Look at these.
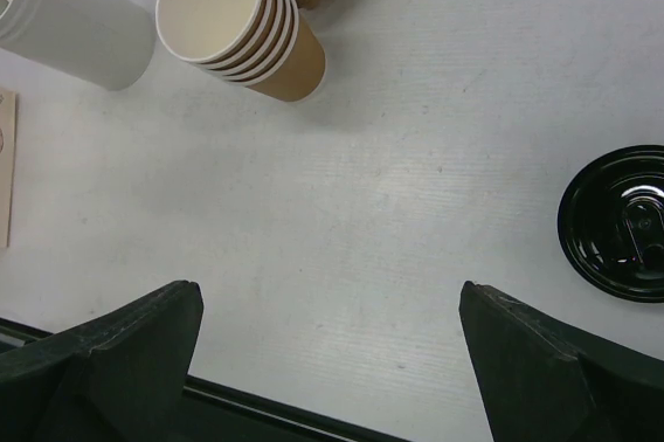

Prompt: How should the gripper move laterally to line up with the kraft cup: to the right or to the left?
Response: left

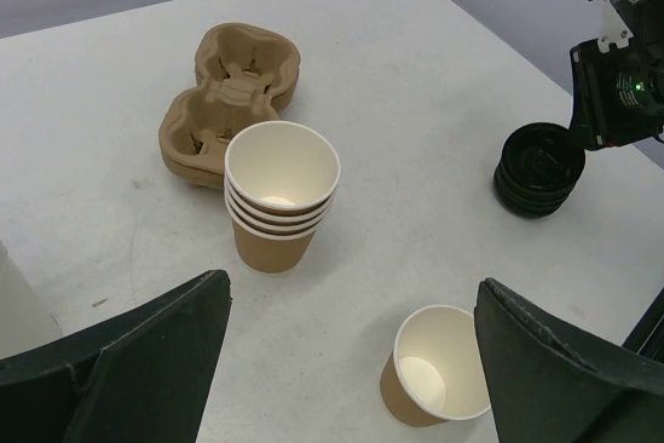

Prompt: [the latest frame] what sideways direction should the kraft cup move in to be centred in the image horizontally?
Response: left

